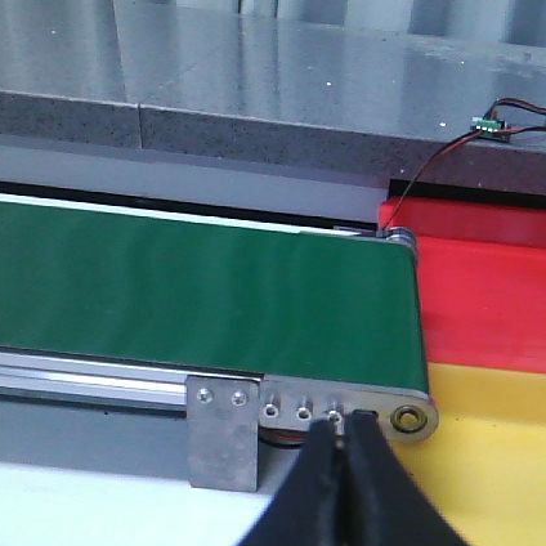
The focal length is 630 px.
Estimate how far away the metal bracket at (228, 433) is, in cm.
29.6
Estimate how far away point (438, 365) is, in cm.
37.2
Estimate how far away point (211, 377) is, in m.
0.29
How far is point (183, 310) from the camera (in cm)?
32.5
